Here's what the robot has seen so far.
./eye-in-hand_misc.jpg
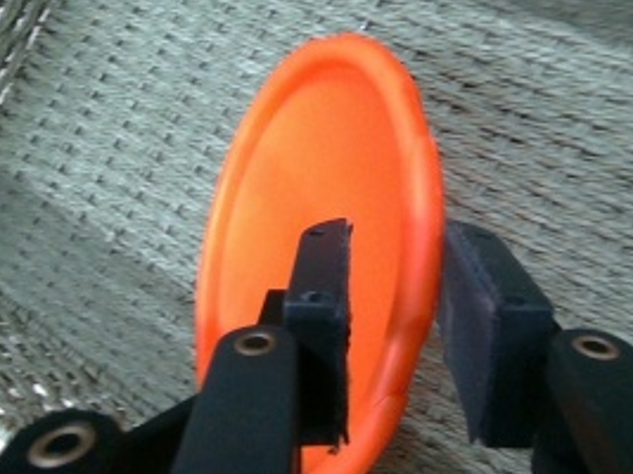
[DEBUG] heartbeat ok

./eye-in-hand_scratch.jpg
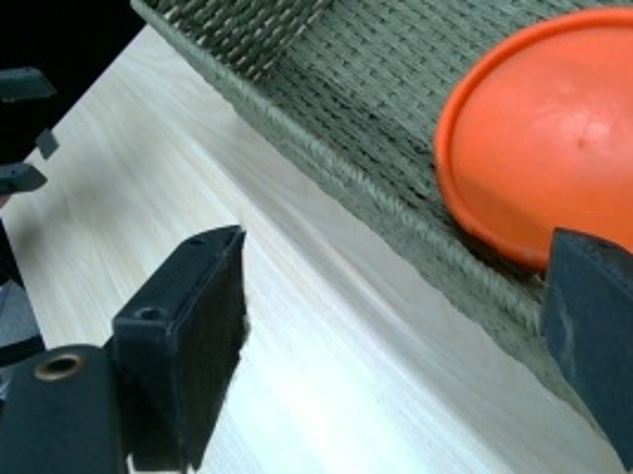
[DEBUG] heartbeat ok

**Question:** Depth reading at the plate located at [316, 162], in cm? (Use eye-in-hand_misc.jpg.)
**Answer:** 18.3 cm

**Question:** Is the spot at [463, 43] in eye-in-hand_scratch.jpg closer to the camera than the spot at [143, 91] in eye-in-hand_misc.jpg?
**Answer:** no

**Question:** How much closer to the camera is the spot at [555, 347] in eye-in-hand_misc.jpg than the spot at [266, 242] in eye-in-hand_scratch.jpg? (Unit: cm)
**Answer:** 29.0 cm

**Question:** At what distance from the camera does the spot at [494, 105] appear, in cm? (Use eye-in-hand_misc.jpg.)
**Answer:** 19.7 cm

